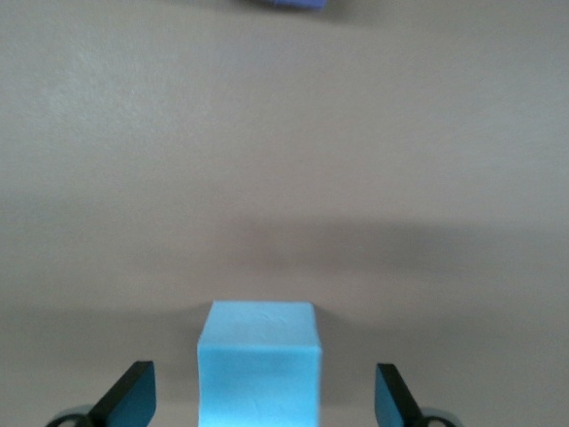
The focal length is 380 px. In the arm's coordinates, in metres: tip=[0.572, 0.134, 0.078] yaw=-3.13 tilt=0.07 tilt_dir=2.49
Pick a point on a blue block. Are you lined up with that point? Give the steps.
Blue block: pixel (259, 349)
Going straight down, the gripper lands at: (268, 350)
Offset right in the picture ≈ -0.004 m
Offset up in the picture ≈ 0.001 m
Picture right, in the arm's axes = (cos(yaw), sin(yaw)) = (cos(-3.13), sin(-3.13)) = (-1.000, -0.012)
Picture up, in the arm's axes = (-sin(yaw), cos(yaw)) = (0.012, -1.000)
Move = offset right * picture right + offset up * picture up = -0.004 * (-1.000, -0.012) + 0.001 * (0.012, -1.000) = (0.004, -0.001) m
New position = tip + move = (0.572, 0.134) + (0.004, -0.001) = (0.576, 0.133) m
Length of the move = sqrt(0.004^2 + (-0.001)^2) = 0.004 m
Lined up (within 0.02 m)? 0.004 < 0.02, so yes
